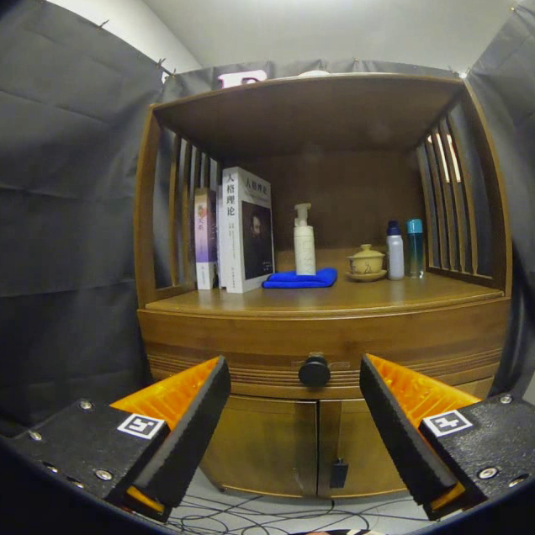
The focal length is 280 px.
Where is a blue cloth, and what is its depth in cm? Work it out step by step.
Position in the image: (286, 279)
Edge pixels: (263, 283), (337, 276)
Apparent size = √((337 − 263)² + (283 − 276)²) = 74 px
Physical size ≈ 15.2 cm
Depth = focal length × physical size / apparent size = 280 × 15.2 / 74 = 57.5 cm
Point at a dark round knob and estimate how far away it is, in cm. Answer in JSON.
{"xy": [315, 368], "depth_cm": 28.9}
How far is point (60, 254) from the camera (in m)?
0.681
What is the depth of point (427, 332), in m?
0.310
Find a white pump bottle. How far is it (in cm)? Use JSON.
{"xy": [304, 233], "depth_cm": 60.2}
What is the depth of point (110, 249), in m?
0.877
